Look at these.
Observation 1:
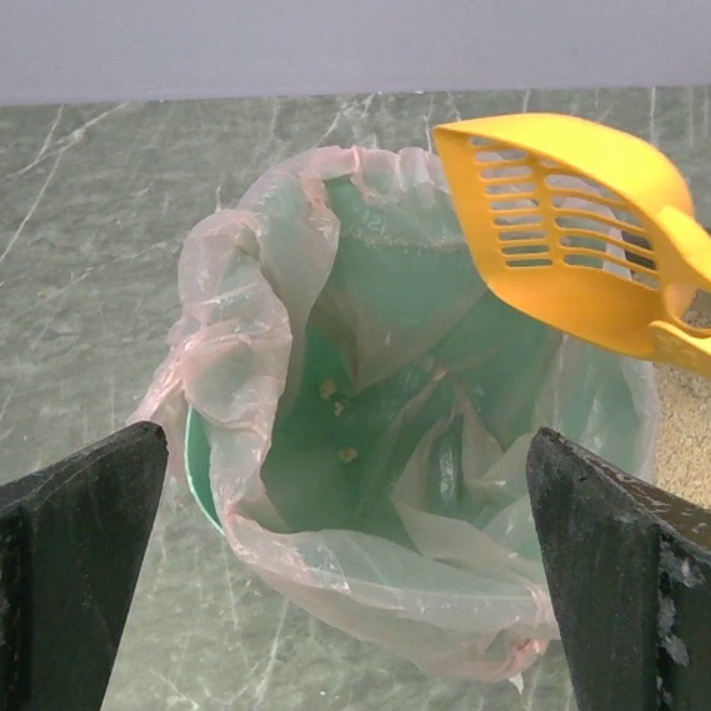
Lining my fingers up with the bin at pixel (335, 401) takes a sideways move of 1 inch to the left.
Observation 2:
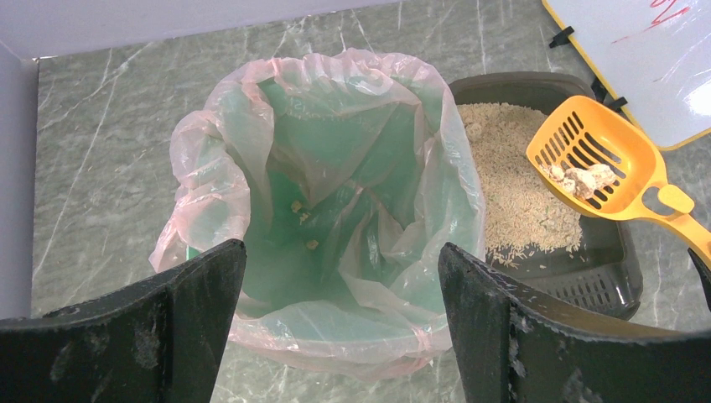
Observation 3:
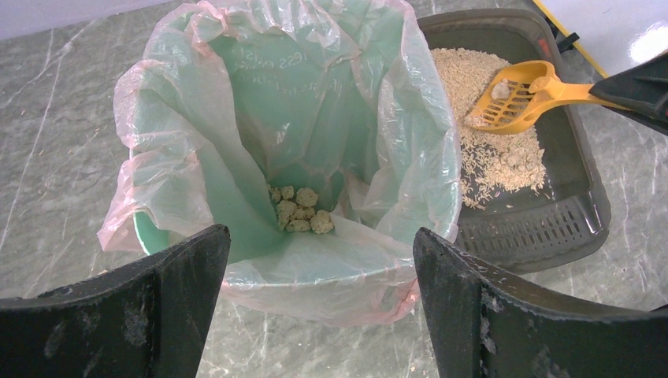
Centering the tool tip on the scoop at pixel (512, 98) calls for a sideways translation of 9 inches to the right.
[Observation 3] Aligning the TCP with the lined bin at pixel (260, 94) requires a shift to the left.
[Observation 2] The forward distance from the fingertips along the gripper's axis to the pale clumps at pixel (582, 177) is 6 inches.
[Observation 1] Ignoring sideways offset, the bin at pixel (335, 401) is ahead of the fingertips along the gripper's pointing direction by 9 inches.
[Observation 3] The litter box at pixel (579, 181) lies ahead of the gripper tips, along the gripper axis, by 8 inches.
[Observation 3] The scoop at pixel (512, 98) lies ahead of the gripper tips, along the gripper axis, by 11 inches.
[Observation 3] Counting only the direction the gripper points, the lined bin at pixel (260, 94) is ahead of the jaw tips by 8 inches.
